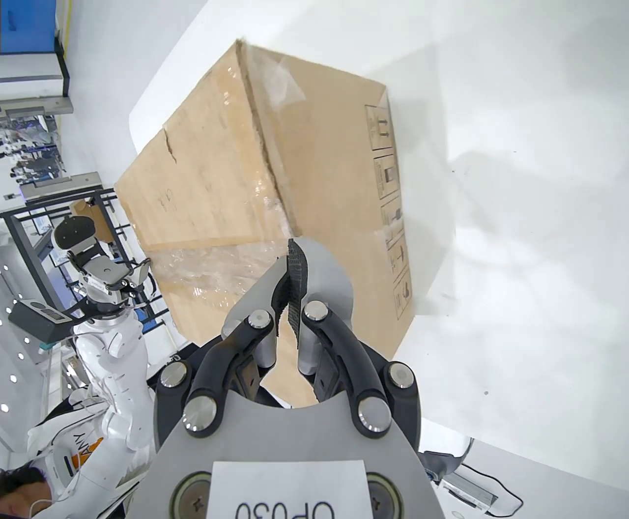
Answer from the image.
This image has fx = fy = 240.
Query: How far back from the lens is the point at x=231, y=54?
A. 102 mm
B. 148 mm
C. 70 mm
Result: A
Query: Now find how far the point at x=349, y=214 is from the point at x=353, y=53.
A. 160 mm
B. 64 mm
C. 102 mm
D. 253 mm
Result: A
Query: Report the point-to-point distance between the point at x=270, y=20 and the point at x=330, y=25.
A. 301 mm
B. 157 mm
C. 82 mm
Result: C
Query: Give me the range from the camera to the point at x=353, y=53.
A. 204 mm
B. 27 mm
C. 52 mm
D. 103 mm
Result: A
